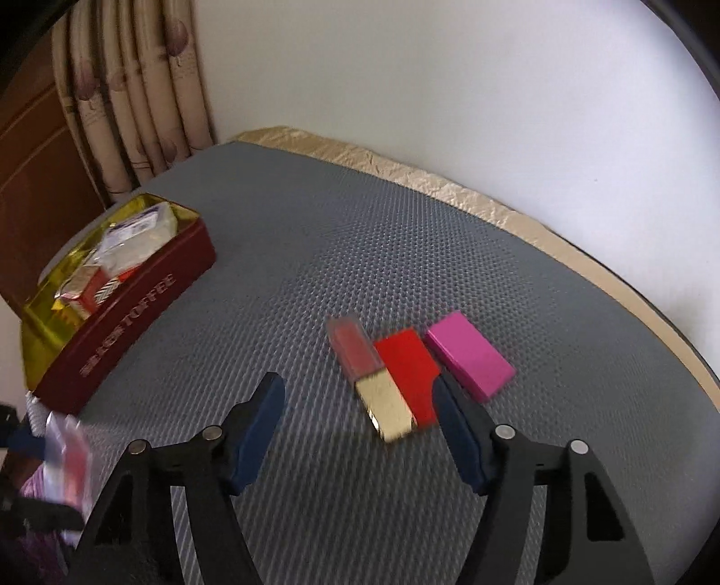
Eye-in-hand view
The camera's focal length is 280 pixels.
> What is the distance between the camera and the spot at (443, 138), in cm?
Approximately 31.1 centimetres.
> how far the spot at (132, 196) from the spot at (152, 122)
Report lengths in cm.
Approximately 38.8 centimetres.
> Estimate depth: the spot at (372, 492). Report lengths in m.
Approximately 0.121 metres.
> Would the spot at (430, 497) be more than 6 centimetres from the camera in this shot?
Yep.
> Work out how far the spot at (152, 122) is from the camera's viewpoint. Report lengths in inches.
Approximately 19.6 inches.
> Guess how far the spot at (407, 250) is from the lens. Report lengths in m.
Approximately 0.235 metres.
